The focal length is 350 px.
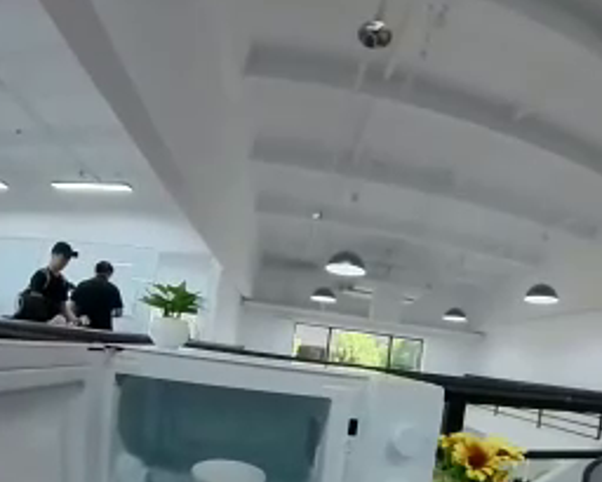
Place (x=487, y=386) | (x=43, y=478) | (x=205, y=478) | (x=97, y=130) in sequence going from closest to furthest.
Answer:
(x=43, y=478) → (x=205, y=478) → (x=487, y=386) → (x=97, y=130)

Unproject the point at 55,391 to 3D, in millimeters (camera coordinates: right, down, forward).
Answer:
(-253, 134, 302)

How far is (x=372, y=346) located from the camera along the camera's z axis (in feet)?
18.202

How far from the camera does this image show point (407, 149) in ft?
13.755

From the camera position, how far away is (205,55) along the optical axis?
258.3 cm

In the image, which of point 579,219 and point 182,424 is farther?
point 579,219

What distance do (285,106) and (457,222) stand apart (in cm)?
295.1

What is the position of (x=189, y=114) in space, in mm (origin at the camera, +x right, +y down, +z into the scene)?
(-768, -900, 2522)

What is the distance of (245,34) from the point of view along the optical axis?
3137 millimetres

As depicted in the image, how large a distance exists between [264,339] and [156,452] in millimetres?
5279

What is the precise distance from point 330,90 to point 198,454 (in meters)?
3.621

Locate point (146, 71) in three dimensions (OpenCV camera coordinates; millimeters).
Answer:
(-778, -893, 1804)

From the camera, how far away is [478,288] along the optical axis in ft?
19.586

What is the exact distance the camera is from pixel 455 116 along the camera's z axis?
11.144ft

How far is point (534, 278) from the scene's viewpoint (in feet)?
17.919

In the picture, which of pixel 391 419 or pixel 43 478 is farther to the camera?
pixel 391 419

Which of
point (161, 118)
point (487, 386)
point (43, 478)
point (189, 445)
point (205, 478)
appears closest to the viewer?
point (43, 478)

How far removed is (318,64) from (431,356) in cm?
468.7

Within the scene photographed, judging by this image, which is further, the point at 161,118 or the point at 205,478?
the point at 161,118

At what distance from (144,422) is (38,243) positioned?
544.6cm

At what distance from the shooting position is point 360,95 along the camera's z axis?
11.819 ft

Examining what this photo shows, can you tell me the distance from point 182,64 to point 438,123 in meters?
2.617

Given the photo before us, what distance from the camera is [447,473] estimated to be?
48.6cm
